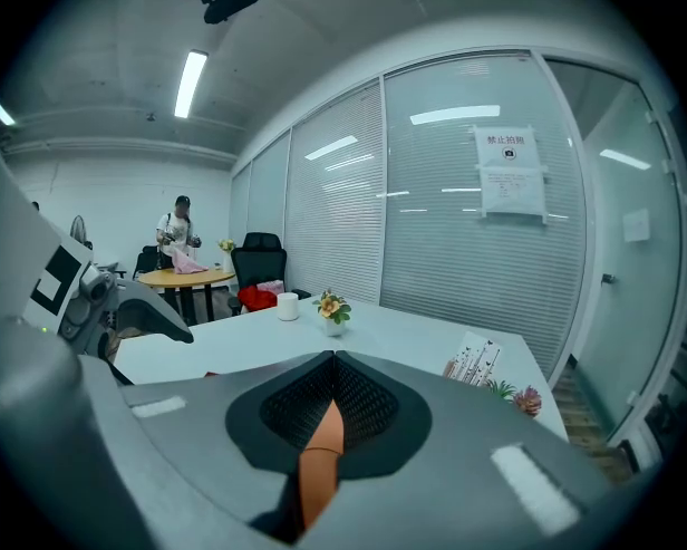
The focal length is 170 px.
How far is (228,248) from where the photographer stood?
1395 mm

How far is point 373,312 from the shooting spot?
0.727m

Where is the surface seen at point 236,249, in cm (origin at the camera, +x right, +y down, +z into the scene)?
(-89.0, -21.0, 125.9)

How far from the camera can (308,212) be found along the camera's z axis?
133.6cm

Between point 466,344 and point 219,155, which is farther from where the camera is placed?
point 219,155

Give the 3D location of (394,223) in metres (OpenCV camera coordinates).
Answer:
(0.289, -0.290, 0.914)

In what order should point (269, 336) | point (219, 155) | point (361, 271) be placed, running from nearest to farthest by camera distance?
point (269, 336) → point (361, 271) → point (219, 155)

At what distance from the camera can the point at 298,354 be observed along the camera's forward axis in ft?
1.365

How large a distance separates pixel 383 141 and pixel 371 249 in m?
0.693

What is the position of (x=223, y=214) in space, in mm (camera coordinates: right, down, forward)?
(-2253, -1122, 2657)

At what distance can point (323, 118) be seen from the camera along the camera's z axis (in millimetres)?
1133

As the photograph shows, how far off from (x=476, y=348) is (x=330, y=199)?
47.28 inches

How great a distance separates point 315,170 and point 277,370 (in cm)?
149.9

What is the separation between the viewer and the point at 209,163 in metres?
2.290

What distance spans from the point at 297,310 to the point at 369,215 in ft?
2.324

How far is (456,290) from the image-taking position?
749 millimetres

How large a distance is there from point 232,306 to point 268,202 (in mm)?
1279

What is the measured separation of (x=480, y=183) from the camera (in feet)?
2.006

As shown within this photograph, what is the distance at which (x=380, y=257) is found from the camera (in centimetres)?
97.9

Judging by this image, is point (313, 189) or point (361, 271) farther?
point (313, 189)

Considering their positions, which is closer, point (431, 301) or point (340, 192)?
point (431, 301)

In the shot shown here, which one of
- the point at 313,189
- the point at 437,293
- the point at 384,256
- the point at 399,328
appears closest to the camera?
the point at 399,328

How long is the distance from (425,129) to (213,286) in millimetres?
3984
